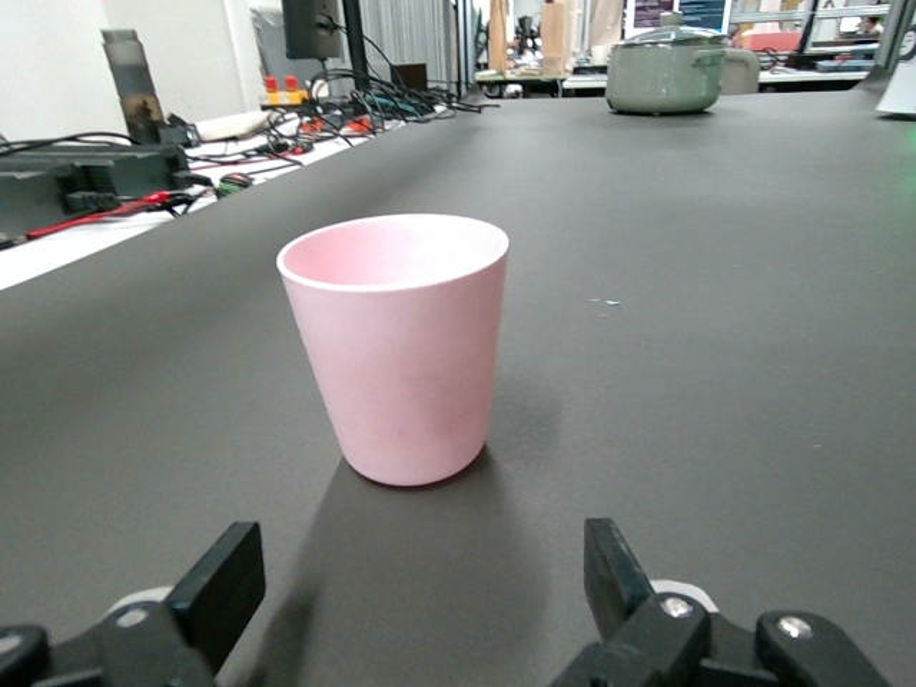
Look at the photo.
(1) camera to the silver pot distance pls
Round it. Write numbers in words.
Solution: one hundred thirteen centimetres
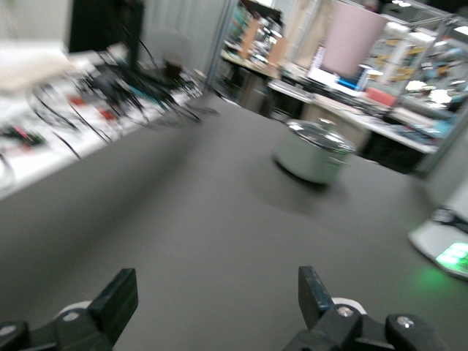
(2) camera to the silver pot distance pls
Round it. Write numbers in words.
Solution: eighty-nine centimetres
